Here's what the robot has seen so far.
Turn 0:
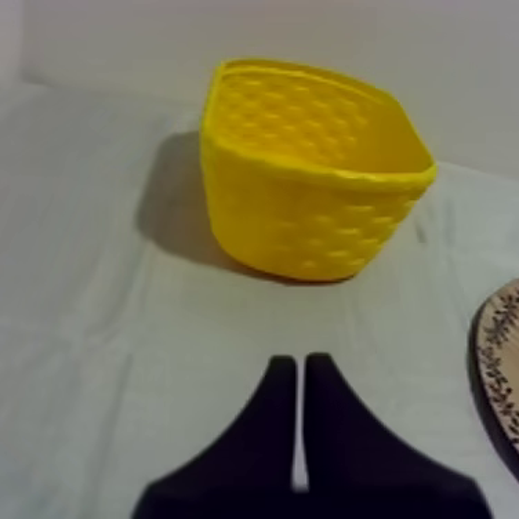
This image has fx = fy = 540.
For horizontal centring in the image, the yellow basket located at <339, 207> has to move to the left.
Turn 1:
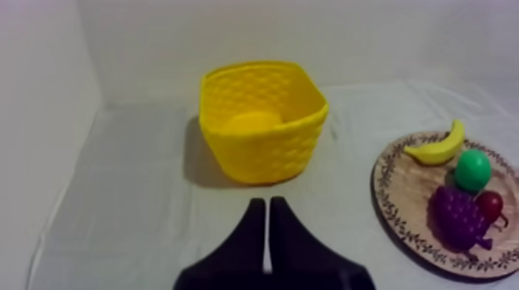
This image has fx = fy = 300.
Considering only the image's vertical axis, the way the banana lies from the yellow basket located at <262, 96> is down.
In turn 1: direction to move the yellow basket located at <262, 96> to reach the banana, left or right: right
